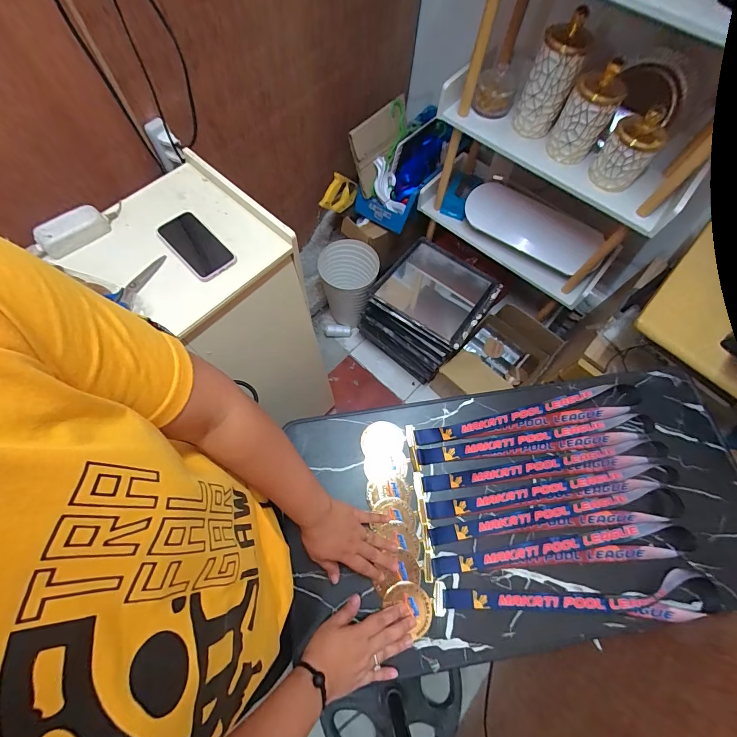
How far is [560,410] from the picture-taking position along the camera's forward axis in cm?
67.9

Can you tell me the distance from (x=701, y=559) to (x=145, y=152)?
1.35 m

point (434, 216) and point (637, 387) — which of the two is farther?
point (434, 216)

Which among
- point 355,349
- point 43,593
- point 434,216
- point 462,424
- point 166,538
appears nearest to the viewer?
point 43,593

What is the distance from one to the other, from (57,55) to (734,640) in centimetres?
163.1

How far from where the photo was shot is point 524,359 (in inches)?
54.32

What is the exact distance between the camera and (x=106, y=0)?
0.63 metres

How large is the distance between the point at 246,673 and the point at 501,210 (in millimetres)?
1378

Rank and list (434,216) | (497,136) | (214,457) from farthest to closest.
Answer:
1. (434,216)
2. (497,136)
3. (214,457)

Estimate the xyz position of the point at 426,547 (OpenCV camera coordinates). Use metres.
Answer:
(0.094, 0.289, 0.576)

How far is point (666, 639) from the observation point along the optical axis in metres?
0.77

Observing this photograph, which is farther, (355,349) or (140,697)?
(355,349)

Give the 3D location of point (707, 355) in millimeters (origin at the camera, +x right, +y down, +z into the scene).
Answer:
(688, -27, 725)

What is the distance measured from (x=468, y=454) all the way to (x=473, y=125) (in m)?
0.91

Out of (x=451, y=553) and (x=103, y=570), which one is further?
(x=451, y=553)

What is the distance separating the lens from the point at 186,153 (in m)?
0.75

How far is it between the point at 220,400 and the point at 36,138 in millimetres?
781

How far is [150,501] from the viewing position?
0.705ft

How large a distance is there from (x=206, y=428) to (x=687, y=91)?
1278 millimetres

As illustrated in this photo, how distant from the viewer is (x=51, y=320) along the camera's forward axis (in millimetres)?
201

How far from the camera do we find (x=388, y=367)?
1.54 meters

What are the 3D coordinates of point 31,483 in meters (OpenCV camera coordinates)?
(-0.158, 0.054, 0.167)

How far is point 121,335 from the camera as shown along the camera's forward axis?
0.815 feet
